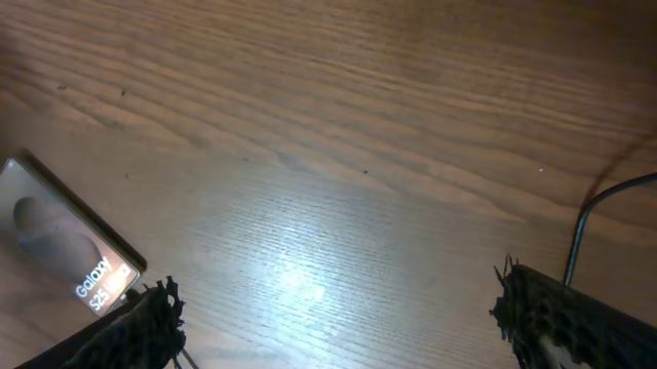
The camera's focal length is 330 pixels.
**Question:** How far left/right must the TCP travel to sit in line with the phone @ [53, 227]? (in centimetres)
**Answer:** Left: 27.1 cm

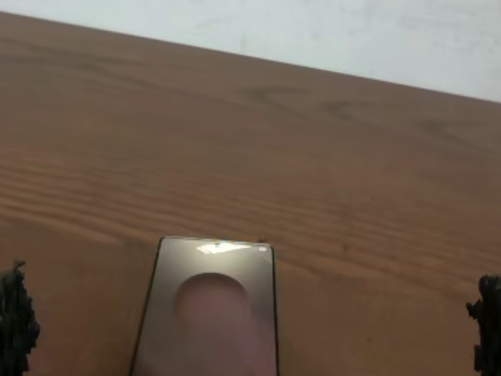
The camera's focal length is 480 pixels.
**Question:** How far left/right must the TCP travel to sit in line with the phone @ [207, 344]? (in centimetres)
**Answer:** Left: 3.3 cm

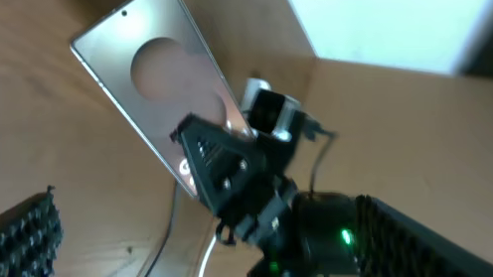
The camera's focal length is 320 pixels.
**Question:** How far left/right must the TCP travel to sit in line with the phone @ [143, 53]? (in centimetres)
**Answer:** Left: 4.6 cm

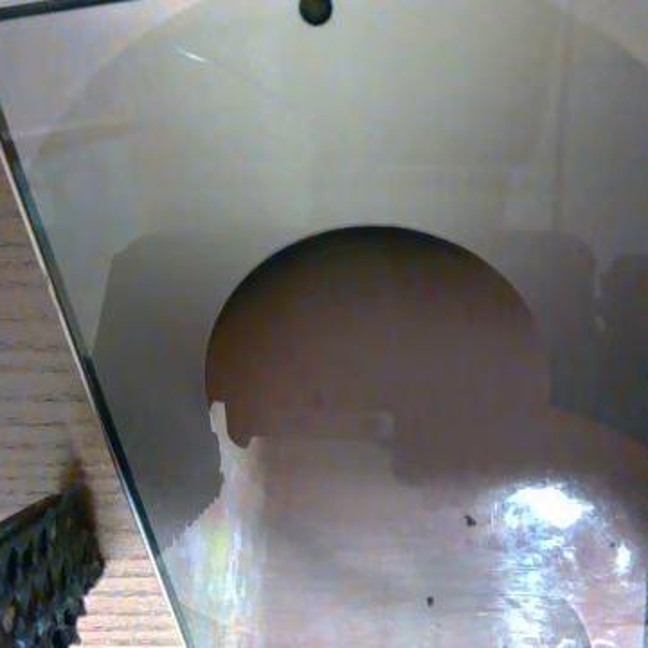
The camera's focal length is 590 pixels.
**Question:** How far left/right must the TCP travel to sit in line with the phone @ [348, 188]? (in centimetres)
**Answer:** Left: 0.4 cm

